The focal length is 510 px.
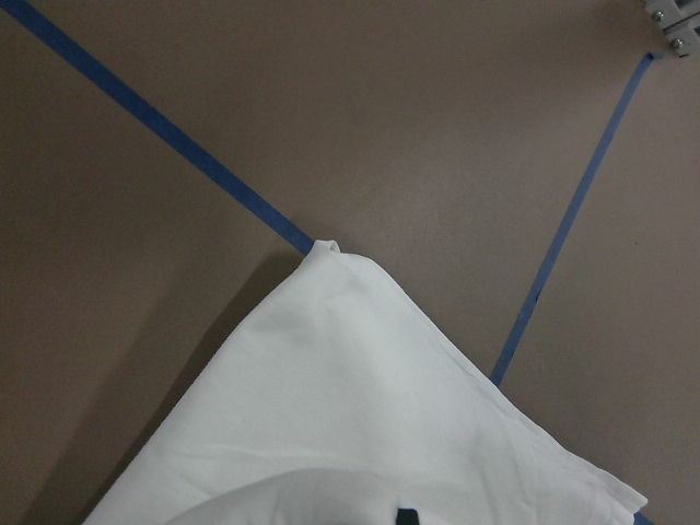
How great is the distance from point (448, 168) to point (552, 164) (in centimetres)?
9.8

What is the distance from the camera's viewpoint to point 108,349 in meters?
0.238

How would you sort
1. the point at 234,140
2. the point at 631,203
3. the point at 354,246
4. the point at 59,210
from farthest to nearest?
the point at 631,203 > the point at 354,246 > the point at 234,140 > the point at 59,210

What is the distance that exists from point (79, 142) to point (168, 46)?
0.069 metres

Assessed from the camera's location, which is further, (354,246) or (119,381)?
(354,246)

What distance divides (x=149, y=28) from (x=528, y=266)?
0.280m

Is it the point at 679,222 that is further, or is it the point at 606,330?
the point at 679,222

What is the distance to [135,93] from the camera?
10.00 inches

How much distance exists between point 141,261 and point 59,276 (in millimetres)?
36

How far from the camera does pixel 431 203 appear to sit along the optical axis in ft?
1.082

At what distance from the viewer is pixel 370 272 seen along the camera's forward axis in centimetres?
29.7

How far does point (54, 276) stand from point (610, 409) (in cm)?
38.2

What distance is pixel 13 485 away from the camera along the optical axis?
21.6 centimetres

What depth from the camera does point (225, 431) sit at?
251 millimetres

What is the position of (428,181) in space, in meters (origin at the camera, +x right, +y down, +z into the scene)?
(0.050, -0.055, 0.330)

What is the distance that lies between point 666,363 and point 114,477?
16.40 inches

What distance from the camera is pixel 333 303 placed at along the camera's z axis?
28.1cm

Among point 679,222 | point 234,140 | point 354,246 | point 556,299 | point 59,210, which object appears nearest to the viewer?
point 59,210

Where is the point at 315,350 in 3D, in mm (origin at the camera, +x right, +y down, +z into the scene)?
(-19, 46, 277)

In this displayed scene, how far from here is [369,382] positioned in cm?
29.2

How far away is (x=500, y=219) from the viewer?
35.5 cm

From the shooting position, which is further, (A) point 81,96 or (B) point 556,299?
(B) point 556,299

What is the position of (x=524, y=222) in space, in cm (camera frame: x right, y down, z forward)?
(12.4, -3.1, 36.4)
